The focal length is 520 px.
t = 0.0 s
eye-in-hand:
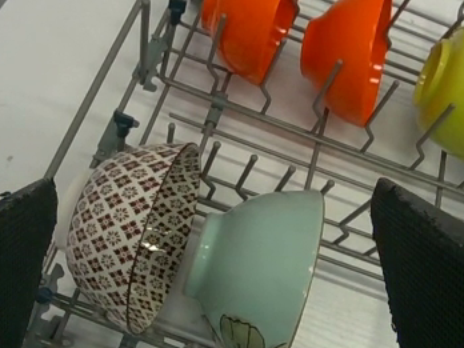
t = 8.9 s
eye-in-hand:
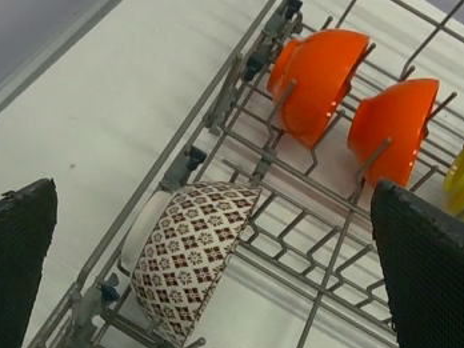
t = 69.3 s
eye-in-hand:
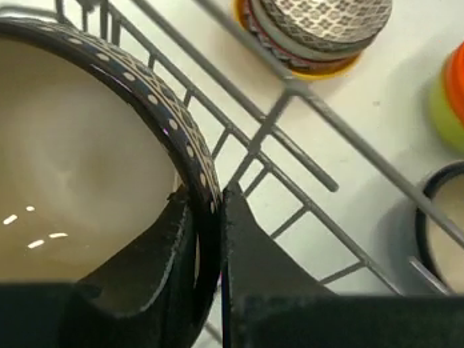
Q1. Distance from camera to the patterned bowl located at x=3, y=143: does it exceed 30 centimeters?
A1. no

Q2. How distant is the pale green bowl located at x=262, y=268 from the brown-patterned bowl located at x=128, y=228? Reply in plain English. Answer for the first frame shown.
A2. Going straight from the brown-patterned bowl located at x=128, y=228 to the pale green bowl located at x=262, y=268 covers 7.4 centimeters.

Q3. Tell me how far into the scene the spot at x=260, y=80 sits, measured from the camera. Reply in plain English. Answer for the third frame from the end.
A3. The spot at x=260, y=80 sits 39.8 centimeters from the camera.

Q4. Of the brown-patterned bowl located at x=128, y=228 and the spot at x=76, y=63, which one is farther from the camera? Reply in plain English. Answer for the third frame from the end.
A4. Comparing the brown-patterned bowl located at x=128, y=228 and the spot at x=76, y=63, the more distant object is the spot at x=76, y=63.

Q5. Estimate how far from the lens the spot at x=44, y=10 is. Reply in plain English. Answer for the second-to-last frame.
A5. The scene depth at the spot at x=44, y=10 is 51.4 centimeters.

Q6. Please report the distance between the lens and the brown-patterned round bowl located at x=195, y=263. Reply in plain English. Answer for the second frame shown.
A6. The distance from the camera to the brown-patterned round bowl located at x=195, y=263 is 29.3 centimeters.

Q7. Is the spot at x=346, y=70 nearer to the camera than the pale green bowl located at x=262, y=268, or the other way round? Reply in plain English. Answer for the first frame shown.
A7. Comparing the pale green bowl located at x=262, y=268 with the spot at x=346, y=70, the nearer to the camera is the pale green bowl located at x=262, y=268.

